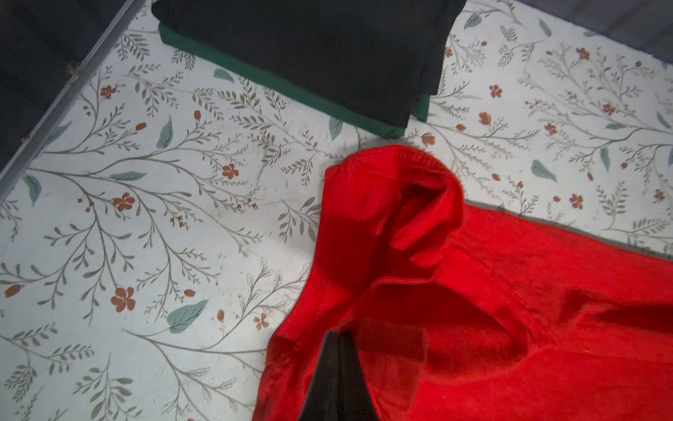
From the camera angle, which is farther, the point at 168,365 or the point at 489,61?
the point at 489,61

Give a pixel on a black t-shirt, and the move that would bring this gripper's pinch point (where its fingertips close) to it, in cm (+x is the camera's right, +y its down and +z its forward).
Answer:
(309, 54), offset (-2.3, -17.8, 11.3)

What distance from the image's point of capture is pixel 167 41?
23.6 cm

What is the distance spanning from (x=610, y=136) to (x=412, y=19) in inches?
10.67

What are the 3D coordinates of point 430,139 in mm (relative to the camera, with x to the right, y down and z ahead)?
(100, -70, 251)

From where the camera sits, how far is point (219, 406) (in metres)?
0.179

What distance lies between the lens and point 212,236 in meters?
0.206

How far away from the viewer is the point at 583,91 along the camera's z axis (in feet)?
0.946

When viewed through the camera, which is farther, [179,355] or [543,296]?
[543,296]

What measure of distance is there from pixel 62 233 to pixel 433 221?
0.311 meters

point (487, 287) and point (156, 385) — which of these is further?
point (487, 287)

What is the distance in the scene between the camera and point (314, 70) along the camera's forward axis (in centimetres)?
20.9

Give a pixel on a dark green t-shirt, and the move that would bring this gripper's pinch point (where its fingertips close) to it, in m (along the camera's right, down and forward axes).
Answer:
[291, 95], offset (-0.044, -0.158, 0.141)

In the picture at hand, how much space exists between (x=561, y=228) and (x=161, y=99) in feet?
1.376

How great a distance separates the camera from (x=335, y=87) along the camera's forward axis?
210 mm

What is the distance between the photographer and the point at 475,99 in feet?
0.882

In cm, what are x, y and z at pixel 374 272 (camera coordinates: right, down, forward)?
(3.3, 5.1, 20.8)

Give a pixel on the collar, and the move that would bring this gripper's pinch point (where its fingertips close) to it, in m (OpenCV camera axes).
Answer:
(397, 160), offset (0.058, -0.095, 0.130)

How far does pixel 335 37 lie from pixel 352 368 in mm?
234

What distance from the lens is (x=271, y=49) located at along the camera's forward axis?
0.208 meters
